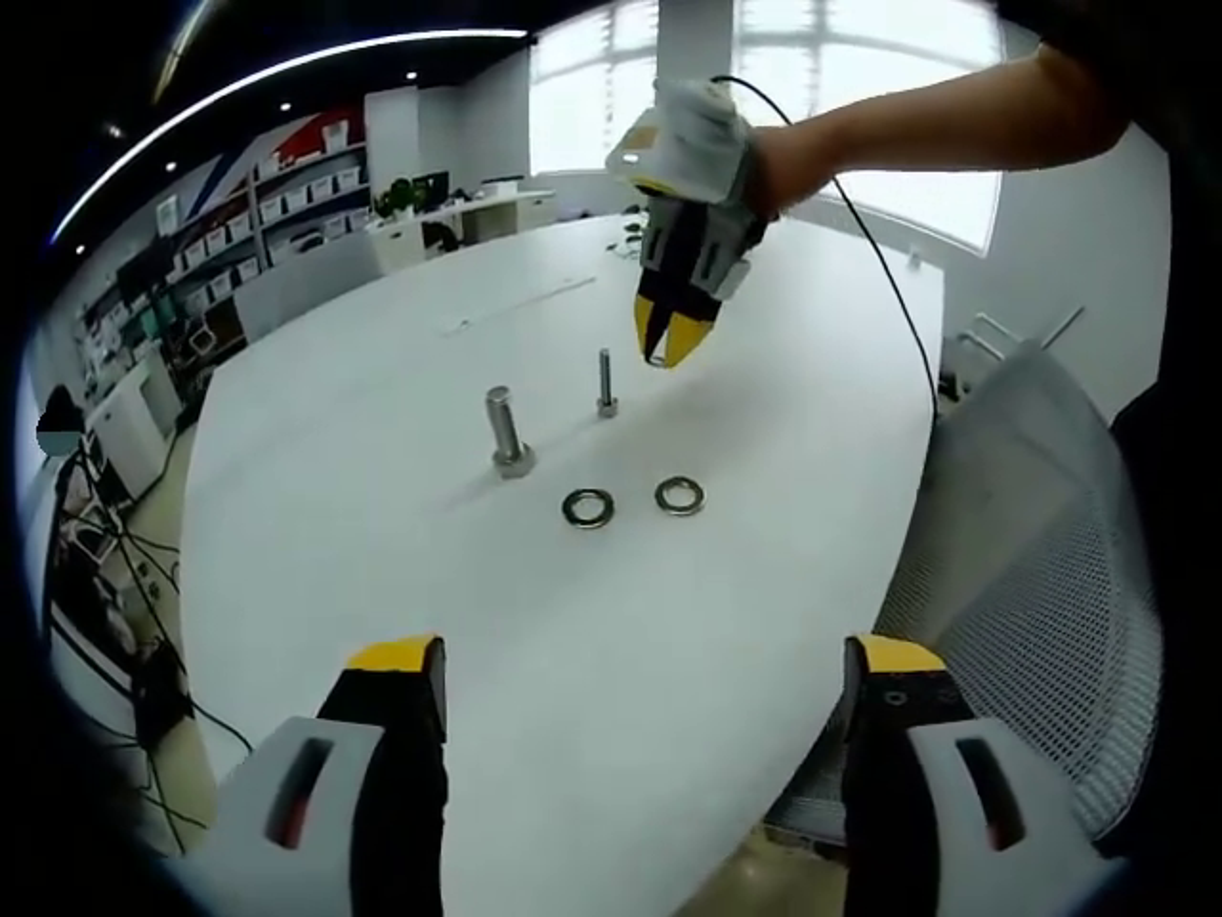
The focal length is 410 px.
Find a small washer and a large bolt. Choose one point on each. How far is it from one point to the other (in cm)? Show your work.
Small washer: pixel (575, 497), depth ≈ 27.6 cm
Large bolt: pixel (510, 459), depth ≈ 28.5 cm
Offset in the image plane ≈ 5.6 cm
Depth offset = 28.5 - 27.6 = 0.9 cm
Distance = sqrt(offset in the image plane^2 + depth offset^2) = sqrt(5.6^2 + 0.9^2) = 5.7 cm
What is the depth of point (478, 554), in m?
0.239
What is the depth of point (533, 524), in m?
0.258
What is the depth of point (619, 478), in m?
0.291
